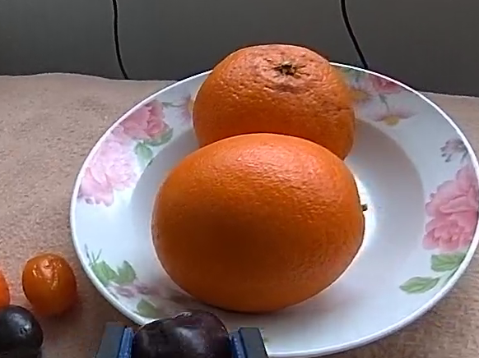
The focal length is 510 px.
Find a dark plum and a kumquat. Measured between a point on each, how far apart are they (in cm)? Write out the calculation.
Dark plum: pixel (181, 356), depth ~ 10.9 cm
Kumquat: pixel (49, 282), depth ~ 20.8 cm
Offset across the image ~ 5.4 cm
Depth offset = 20.8 - 10.9 = 9.9 cm
Straight-line distance = sqrt(offset across the image**2 + depth offset**2) = sqrt(5.4**2 + 9.9**2) = 11.3 cm
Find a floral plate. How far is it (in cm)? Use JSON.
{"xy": [428, 270], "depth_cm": 16.5}
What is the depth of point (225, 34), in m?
0.44
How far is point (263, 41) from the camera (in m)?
0.43
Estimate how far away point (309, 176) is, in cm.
15.6
